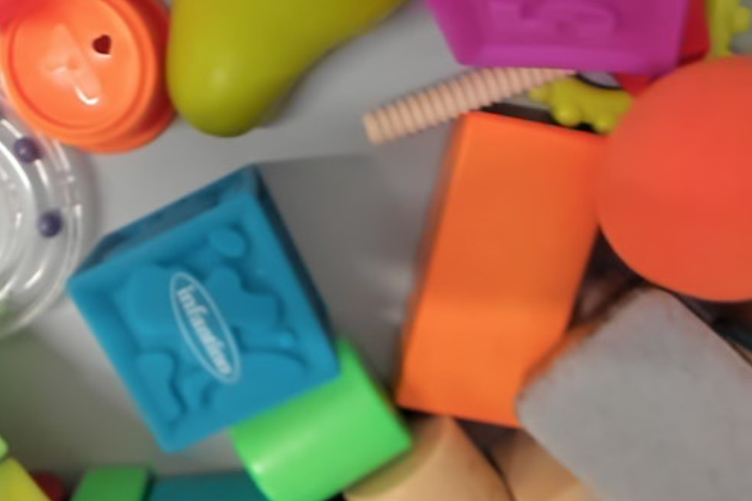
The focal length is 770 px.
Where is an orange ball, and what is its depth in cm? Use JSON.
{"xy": [676, 181], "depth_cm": 17.6}
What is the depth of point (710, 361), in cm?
19.2
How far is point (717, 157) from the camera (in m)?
0.17
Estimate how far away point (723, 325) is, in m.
0.25
